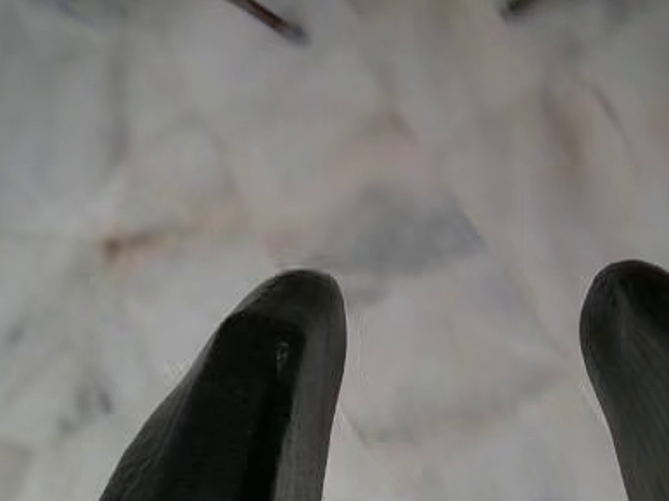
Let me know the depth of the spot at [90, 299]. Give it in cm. It's roughly 108.7 centimeters from the lens.
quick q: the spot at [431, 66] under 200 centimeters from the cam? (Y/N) Y.
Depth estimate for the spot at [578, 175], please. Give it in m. The camera is 0.784 meters from the spot at [578, 175].
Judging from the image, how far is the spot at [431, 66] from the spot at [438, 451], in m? My estimate is 0.490 meters.
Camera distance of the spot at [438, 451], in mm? Close to 746 millimeters.
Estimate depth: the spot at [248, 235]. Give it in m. Estimated at 0.971 meters.
